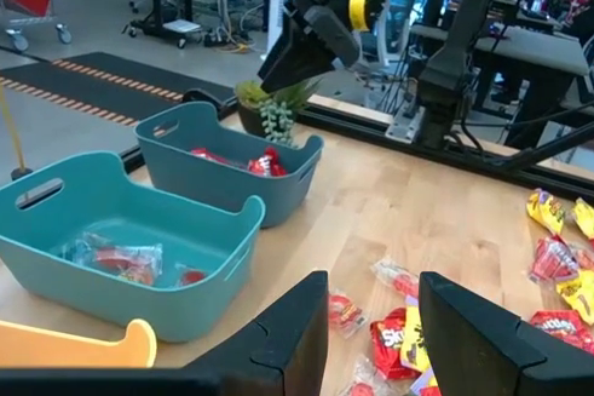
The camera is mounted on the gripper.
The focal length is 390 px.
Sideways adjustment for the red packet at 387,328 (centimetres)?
2.8 centimeters right
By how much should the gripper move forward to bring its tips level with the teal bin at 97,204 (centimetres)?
around 28.8 centimeters
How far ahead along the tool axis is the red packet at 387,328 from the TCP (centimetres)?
around 20.1 centimeters
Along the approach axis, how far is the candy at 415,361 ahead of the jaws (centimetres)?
around 17.5 centimeters
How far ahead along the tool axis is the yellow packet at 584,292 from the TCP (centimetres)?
around 29.5 centimeters
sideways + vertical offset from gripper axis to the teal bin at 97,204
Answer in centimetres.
26.7 centimeters left and 6.5 centimeters down
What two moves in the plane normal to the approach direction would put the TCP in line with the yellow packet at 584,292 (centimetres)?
26.4 centimeters right and 17.2 centimeters down
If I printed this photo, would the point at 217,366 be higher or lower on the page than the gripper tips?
lower
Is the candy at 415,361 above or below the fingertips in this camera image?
below
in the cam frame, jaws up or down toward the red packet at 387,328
down
